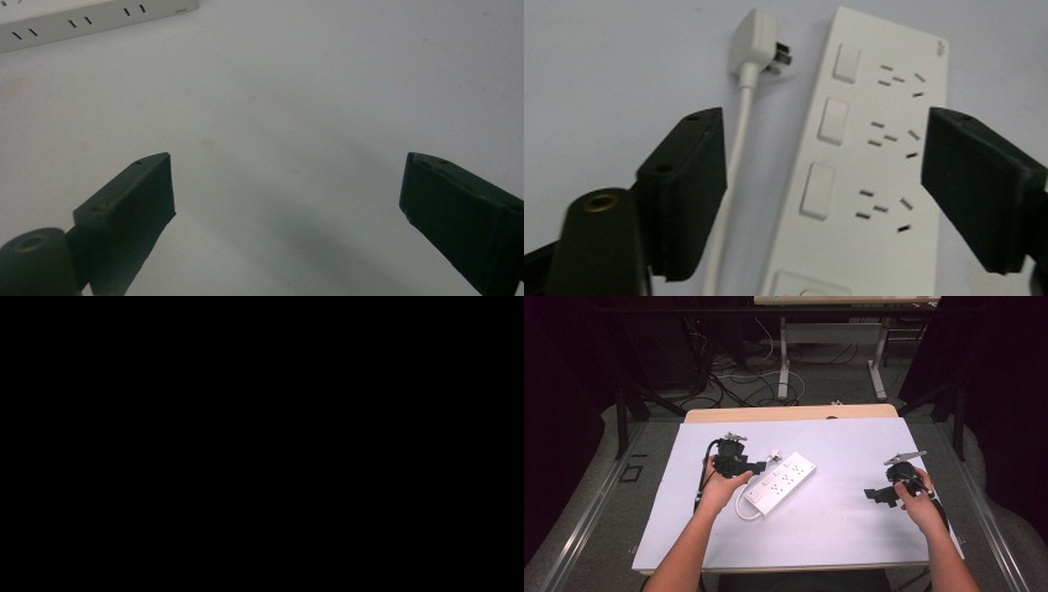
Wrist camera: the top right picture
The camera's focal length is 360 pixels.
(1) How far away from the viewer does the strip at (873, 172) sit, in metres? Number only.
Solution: 0.201
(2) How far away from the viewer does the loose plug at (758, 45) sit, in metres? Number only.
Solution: 0.214
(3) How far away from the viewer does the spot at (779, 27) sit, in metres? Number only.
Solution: 0.266
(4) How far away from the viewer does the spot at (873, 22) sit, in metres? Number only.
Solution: 0.246
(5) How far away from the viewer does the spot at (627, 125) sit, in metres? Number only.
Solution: 0.221
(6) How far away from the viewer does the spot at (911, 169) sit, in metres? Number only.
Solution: 0.205
